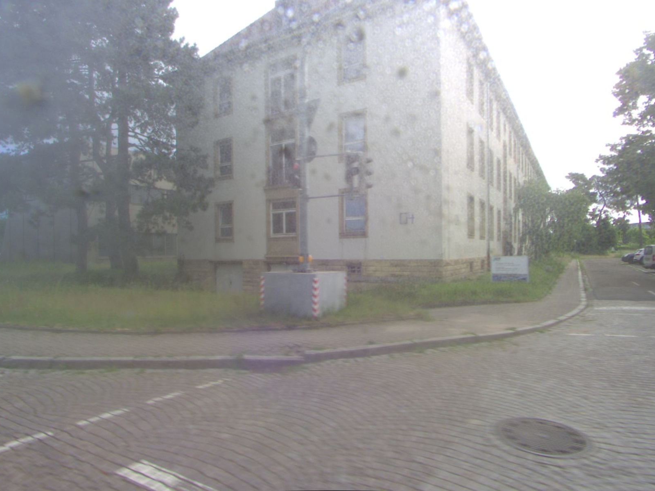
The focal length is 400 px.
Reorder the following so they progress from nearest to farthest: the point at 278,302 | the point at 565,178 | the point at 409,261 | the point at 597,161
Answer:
the point at 278,302, the point at 409,261, the point at 597,161, the point at 565,178

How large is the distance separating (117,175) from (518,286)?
53.6 feet

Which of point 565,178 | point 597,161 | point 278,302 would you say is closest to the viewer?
point 278,302

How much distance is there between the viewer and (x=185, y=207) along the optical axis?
18.1 metres

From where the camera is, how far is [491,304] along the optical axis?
1225cm

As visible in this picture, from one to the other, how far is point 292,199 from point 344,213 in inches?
127

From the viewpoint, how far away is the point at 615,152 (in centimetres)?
2204

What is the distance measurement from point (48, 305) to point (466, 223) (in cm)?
1731

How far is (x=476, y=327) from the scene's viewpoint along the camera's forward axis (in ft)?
26.7

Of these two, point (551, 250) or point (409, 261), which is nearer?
point (409, 261)

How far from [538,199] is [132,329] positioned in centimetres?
3166

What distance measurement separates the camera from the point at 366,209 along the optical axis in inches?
725

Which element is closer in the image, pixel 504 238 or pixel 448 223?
pixel 448 223

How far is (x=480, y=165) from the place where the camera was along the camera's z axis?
2302cm

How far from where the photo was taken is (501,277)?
15.4 metres

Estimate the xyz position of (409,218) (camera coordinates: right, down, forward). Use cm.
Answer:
(354, -111, 1736)

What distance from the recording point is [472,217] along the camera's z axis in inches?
852

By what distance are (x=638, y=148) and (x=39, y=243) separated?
43.6m

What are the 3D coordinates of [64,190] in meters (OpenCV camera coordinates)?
(-10.10, -2.03, 15.57)

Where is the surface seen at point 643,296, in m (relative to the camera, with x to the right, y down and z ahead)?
(10.38, 1.61, 13.06)

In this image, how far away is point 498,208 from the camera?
92.0 feet

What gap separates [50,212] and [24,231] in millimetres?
25343

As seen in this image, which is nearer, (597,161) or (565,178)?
(597,161)
